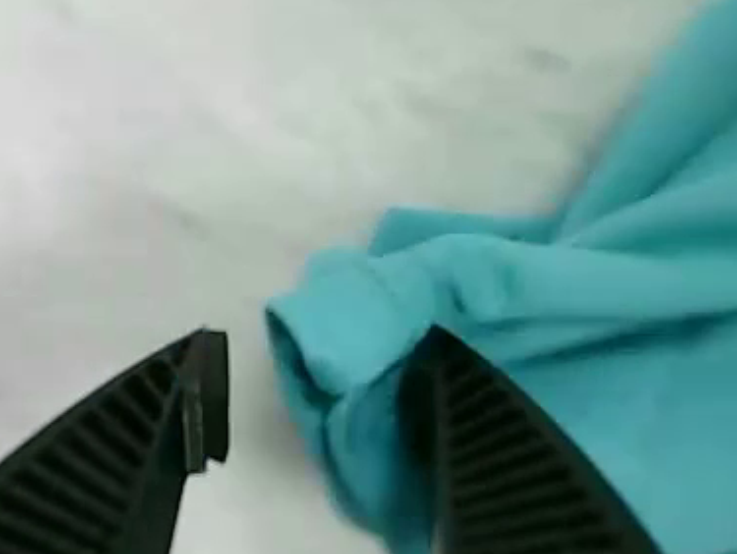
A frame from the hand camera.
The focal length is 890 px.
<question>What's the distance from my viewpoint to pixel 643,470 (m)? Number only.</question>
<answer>0.16</answer>
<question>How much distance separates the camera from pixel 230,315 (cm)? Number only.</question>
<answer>19</answer>
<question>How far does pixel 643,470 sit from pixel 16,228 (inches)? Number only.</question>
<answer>5</answer>
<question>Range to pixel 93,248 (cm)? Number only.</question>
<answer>19</answer>
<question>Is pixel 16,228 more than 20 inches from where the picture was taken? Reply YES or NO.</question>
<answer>NO.</answer>
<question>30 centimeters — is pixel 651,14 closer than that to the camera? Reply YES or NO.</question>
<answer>YES.</answer>
